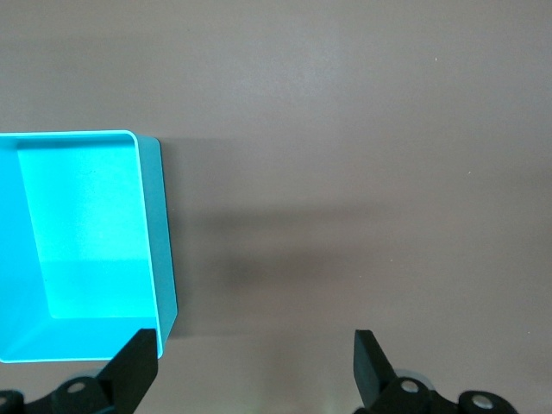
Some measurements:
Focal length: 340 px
(1) Where along the depth axis is the point at <272, 76>, counting from the camera?
Solution: 484 mm
(2) How far does the point at <526, 97> sit from the point at <248, 107>?
Solution: 409 mm
(3) depth of the point at <248, 107>
Solution: 494 mm
(4) What is the Euclidean distance between the point at <354, 233> and the point at <224, 134>?
Solution: 257 mm
